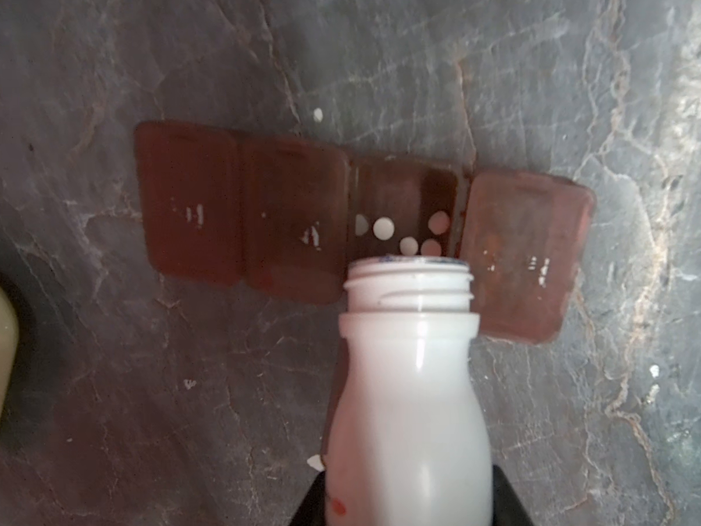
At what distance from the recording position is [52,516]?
23.1 centimetres

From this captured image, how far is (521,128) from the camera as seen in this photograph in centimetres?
10.1

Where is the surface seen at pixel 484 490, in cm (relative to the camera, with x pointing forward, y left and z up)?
(7.0, -2.5, -4.0)

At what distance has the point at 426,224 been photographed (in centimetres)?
9.8

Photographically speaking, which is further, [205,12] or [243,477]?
[243,477]

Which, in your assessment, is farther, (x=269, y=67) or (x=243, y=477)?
(x=243, y=477)

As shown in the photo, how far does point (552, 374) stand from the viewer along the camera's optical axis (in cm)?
12.1

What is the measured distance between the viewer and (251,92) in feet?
0.395

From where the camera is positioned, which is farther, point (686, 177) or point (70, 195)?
point (70, 195)

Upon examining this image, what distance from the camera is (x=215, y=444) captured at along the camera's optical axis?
17.8 centimetres

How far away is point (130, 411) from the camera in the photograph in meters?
0.184

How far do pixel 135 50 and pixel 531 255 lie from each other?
125 millimetres

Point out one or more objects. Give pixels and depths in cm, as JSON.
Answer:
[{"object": "containers", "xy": [295, 216], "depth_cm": 10.4}, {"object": "white bottle", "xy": [410, 404], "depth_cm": 7.0}]

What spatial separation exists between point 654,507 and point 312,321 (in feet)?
0.454

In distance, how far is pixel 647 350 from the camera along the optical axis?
11.0cm

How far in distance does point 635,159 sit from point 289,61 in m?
0.097

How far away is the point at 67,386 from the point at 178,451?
5.4 cm

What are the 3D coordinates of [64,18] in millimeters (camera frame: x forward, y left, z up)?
(130, 82, 67)
